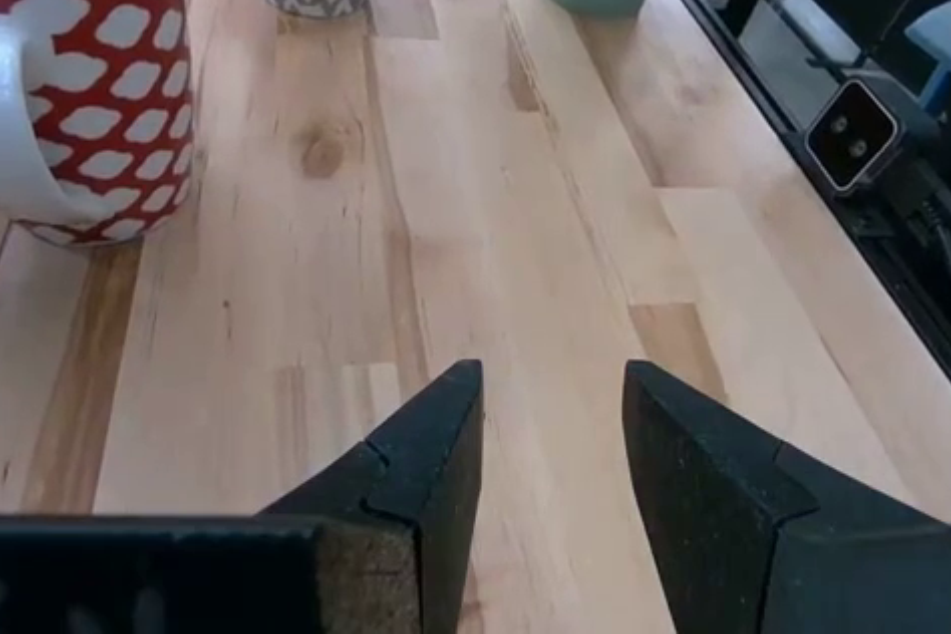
Question: Would moving the gripper to the right take it toward the red-and-white patterned mug?
Answer: No

Question: To move away from the red-and-white patterned mug, should the gripper go up or down in the image?
Answer: Down

Question: With a forward move of 4.3 centimeters, do the fingertips end up beyond where they'd be level with the red-and-white patterned mug?
Answer: No

